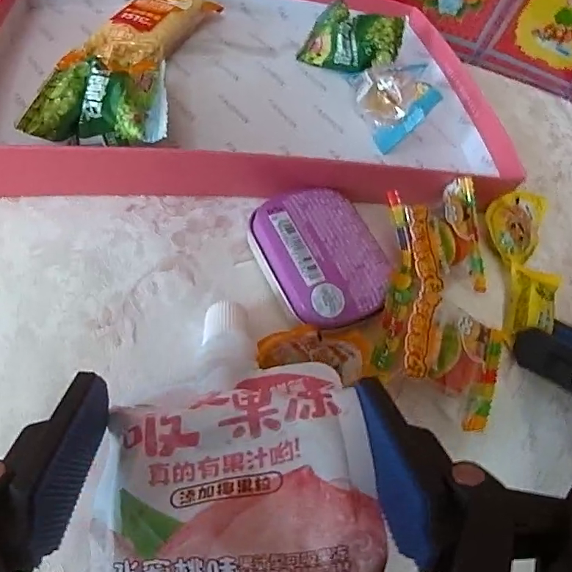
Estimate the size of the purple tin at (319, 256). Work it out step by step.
Real span ≈ 5.8 cm
Opposite edges: (280, 195), (361, 320)
Span in the image = √((361 − 280)² + (320 − 195)²) = 149 px
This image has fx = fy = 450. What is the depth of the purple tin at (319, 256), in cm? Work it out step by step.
Distance from the camera = focal length × real span / span in the image = 450 × 5.8 / 149 = 17.5 cm
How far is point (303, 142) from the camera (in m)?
0.219
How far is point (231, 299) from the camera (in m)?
0.169
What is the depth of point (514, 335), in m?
0.176
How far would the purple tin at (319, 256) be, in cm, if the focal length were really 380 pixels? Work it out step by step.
Distance from the camera = focal length × real span / span in the image = 380 × 5.8 / 149 = 14.8 cm
